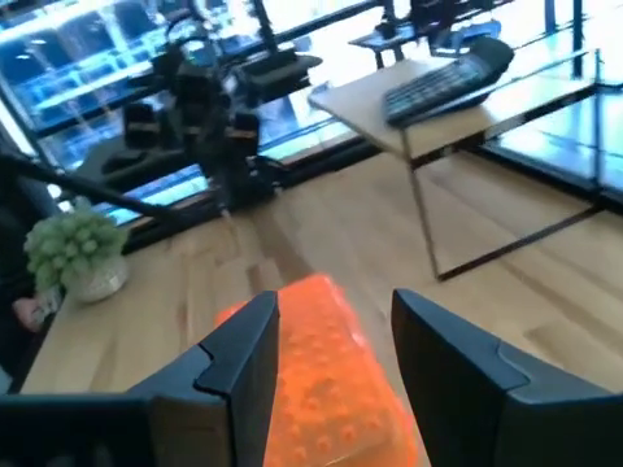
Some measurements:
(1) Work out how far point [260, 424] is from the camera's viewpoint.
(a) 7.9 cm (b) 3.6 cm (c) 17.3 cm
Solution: (a)
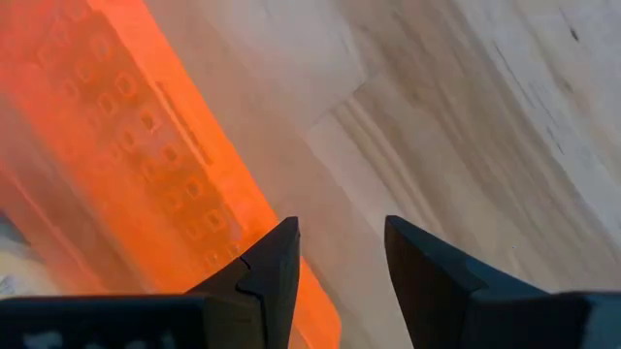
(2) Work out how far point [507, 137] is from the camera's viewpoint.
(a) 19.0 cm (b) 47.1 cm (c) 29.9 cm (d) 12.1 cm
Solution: (d)
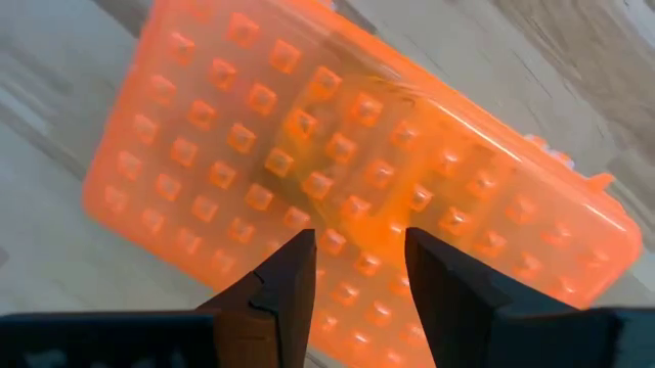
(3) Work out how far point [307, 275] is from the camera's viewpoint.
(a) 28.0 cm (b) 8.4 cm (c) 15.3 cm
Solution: (b)
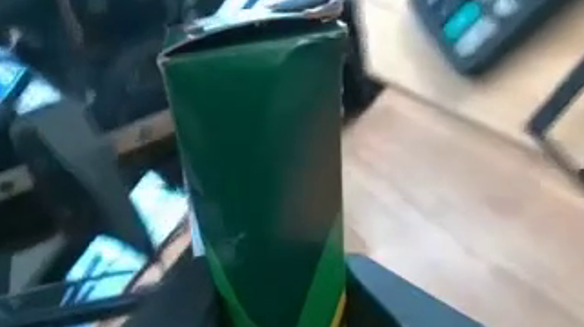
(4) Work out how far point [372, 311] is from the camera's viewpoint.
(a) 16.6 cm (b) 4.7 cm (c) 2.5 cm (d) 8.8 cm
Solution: (d)
